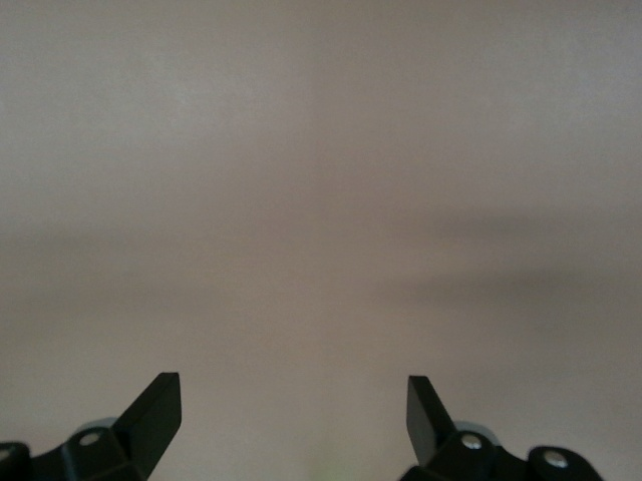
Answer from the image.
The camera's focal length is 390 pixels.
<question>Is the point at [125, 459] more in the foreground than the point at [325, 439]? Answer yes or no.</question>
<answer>yes</answer>
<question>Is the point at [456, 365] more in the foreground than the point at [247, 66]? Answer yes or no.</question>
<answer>no</answer>
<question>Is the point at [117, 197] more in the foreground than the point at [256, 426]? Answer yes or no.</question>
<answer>yes</answer>
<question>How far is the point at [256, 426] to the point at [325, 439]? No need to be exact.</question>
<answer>109 millimetres</answer>
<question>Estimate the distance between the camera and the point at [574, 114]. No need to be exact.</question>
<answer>460 millimetres</answer>
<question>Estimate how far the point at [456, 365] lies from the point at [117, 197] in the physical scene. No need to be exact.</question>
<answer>523 millimetres</answer>
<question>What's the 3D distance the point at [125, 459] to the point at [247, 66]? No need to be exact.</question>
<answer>455 millimetres</answer>
